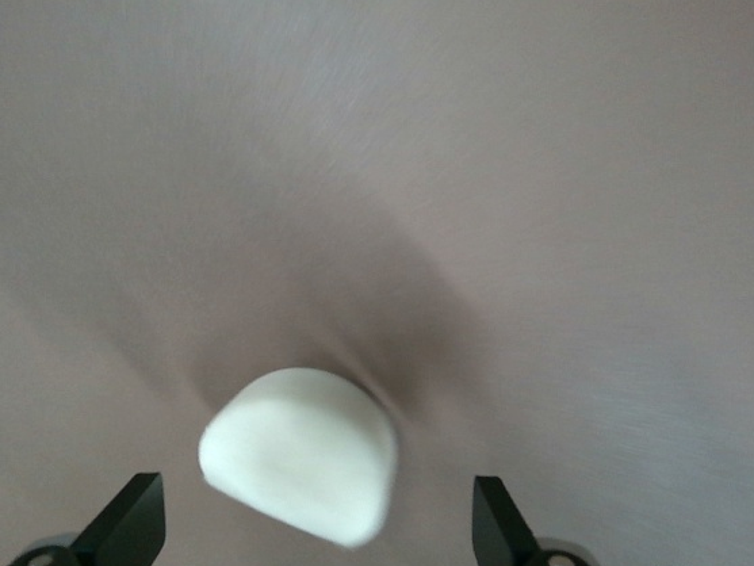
Camera distance of the bun? No need to be exact.
=> Somewhere near 0.16 m.
Could you tell me whether the bun would fit into a gap 0.094 m wide? Reply YES or NO.
=> YES.
